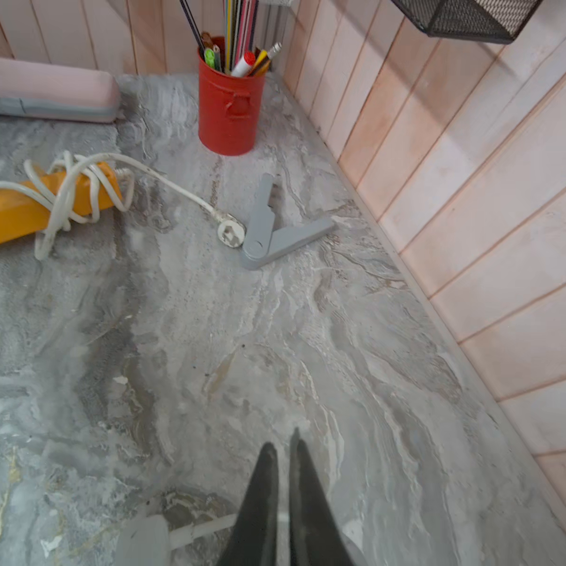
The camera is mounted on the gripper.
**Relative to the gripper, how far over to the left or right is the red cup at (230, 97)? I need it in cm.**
7.8 left

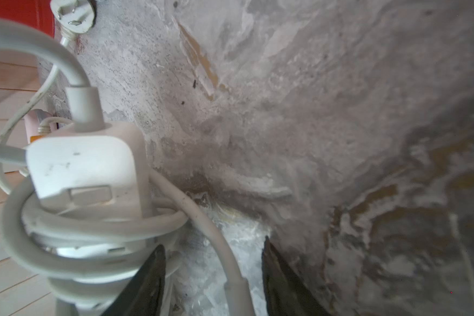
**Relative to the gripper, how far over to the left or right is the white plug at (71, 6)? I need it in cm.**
13.7 left

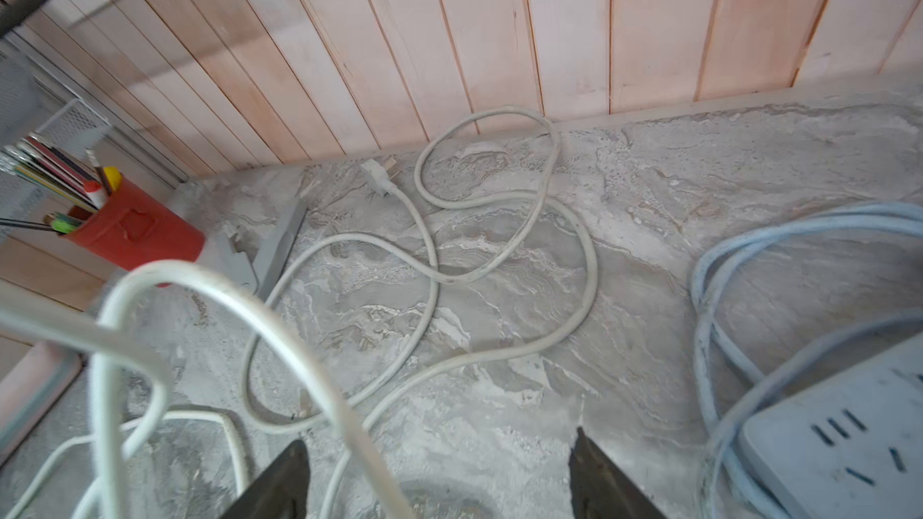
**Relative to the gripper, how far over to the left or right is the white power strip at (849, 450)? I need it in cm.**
15.9 right

